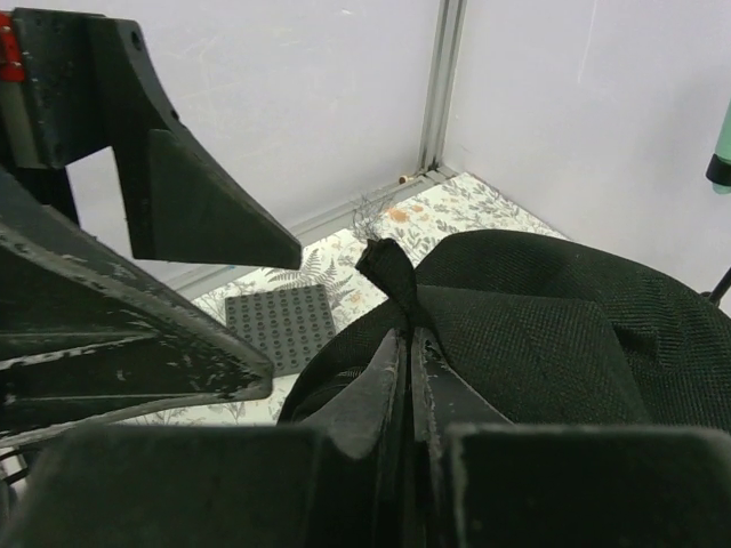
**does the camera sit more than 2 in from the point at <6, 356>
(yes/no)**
Yes.

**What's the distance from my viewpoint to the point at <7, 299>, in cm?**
About 13.2 cm.

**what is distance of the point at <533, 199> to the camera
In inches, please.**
About 31.5 in.

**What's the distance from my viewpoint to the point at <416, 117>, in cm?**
About 86.2 cm.

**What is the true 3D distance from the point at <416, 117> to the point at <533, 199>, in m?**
About 0.250 m.

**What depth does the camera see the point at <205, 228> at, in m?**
About 0.225 m.

